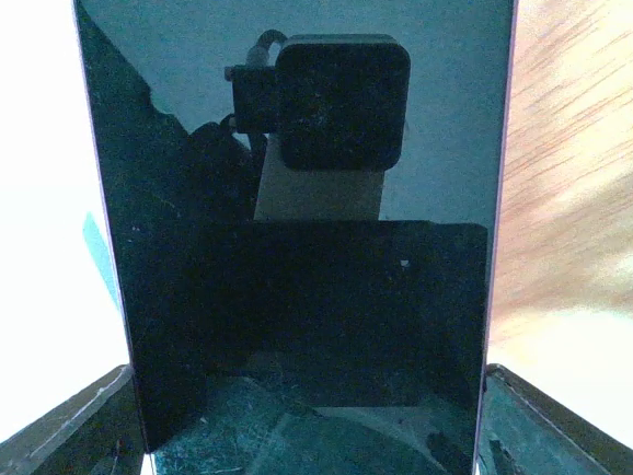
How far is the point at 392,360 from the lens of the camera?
8.0cm

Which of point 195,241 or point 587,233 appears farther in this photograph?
point 587,233

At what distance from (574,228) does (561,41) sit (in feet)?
0.13

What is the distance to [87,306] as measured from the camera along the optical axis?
465mm

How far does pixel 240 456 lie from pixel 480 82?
80mm

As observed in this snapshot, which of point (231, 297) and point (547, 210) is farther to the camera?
point (547, 210)

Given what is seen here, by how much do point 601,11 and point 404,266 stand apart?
61 millimetres

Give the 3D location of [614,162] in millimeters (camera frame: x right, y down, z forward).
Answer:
(60, -15, 87)

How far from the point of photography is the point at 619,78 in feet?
0.27

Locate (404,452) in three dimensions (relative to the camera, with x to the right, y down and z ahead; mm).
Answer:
(17, 41, 83)

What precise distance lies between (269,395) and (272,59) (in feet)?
0.20

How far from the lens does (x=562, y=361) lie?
0.11 meters

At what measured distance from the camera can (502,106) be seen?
72 millimetres

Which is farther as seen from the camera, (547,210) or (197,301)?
(547,210)

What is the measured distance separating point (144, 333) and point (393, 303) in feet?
0.15

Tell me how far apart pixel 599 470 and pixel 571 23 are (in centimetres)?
7.9

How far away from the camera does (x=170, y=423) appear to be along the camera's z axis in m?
0.08

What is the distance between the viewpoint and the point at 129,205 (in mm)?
73

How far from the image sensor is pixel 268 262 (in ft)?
0.25

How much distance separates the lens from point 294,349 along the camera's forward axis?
0.08m

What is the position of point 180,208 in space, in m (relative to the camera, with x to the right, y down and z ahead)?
(-0.023, -0.005, 0.073)
